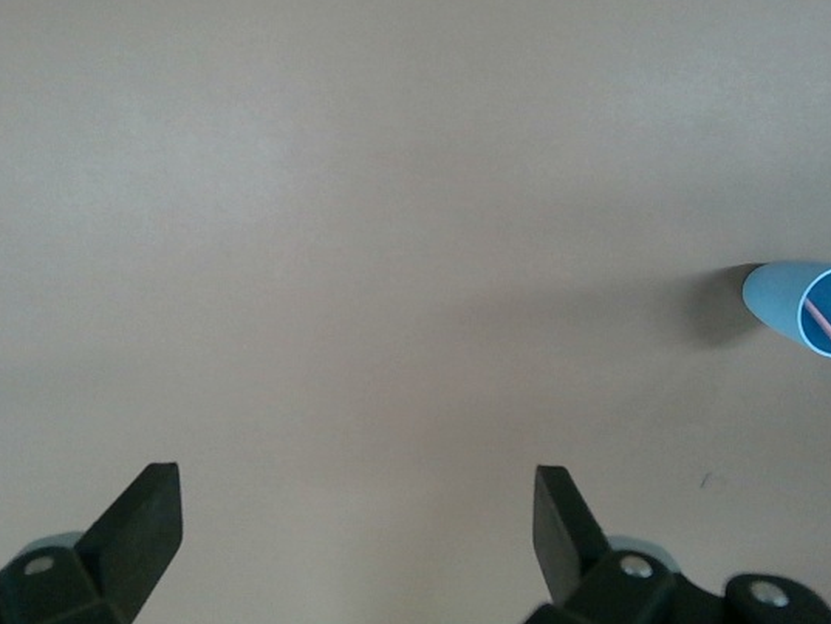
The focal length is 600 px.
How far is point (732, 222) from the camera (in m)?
0.583
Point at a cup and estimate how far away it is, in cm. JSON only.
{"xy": [796, 304], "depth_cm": 50.3}
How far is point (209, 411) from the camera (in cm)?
61.2
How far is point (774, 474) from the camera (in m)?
0.620
